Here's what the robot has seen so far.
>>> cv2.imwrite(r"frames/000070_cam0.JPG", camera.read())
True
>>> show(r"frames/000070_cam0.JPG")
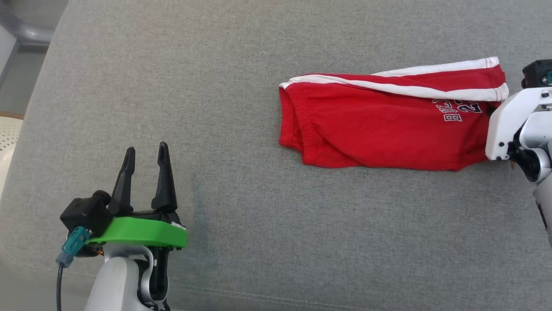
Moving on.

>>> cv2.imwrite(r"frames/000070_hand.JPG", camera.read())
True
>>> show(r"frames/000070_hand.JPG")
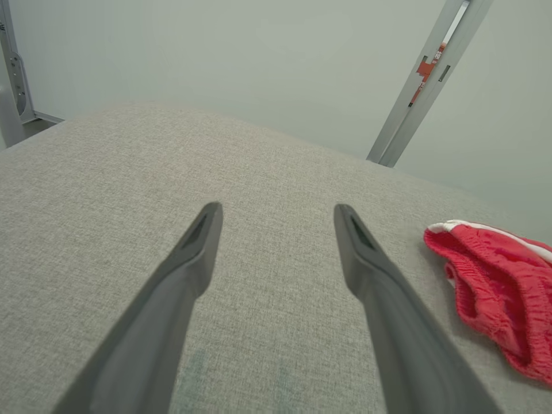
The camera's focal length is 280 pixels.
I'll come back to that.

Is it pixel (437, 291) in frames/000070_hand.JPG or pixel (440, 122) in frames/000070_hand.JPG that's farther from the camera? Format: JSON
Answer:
{"result": "pixel (440, 122) in frames/000070_hand.JPG"}
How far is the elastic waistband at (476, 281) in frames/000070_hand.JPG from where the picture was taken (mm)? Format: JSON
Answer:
{"result_mm": 210}
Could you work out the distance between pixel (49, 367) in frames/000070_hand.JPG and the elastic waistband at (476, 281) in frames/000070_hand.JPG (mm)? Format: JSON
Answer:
{"result_mm": 274}
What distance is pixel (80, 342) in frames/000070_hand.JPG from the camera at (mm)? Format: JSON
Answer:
{"result_mm": 146}
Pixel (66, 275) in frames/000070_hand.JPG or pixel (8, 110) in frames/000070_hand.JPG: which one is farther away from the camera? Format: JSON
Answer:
{"result": "pixel (8, 110) in frames/000070_hand.JPG"}
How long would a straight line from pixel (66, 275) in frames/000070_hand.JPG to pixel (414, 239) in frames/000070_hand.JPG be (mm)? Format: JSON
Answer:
{"result_mm": 287}
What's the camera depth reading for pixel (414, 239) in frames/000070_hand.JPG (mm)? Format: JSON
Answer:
{"result_mm": 277}
